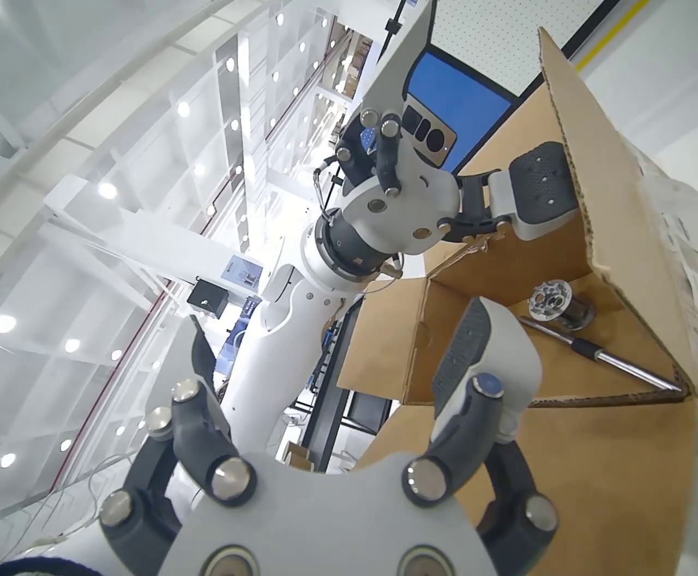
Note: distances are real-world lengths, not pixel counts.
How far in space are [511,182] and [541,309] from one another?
255 millimetres

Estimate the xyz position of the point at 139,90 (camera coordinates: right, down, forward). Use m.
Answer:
(-2.197, -2.177, 2.650)

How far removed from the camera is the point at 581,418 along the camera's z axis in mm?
163

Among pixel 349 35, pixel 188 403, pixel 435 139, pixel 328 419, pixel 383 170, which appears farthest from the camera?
pixel 349 35

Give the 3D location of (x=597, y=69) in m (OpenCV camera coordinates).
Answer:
(1.380, -1.197, 1.226)

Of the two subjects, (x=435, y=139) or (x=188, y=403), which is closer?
(x=188, y=403)

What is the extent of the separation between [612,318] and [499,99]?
7.153 feet

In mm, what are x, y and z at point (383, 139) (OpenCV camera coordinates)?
(20, -73, 126)

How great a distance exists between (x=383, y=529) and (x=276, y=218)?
21.074 feet

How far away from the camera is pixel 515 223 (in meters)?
0.15

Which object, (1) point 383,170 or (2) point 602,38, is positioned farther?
(2) point 602,38

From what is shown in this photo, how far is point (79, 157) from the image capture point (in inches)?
94.05

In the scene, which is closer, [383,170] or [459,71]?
[383,170]

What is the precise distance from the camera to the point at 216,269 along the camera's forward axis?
3.77m

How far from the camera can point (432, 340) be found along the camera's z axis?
0.44 metres

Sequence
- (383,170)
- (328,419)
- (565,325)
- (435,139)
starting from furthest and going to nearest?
(328,419) → (565,325) → (435,139) → (383,170)

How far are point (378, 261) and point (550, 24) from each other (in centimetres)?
226.1

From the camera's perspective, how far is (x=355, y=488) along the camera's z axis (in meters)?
0.06

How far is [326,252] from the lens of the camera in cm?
21.5

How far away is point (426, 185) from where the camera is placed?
160 millimetres

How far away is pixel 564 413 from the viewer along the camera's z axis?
0.571 ft

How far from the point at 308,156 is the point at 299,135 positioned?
48.5cm

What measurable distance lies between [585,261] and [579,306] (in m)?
0.06
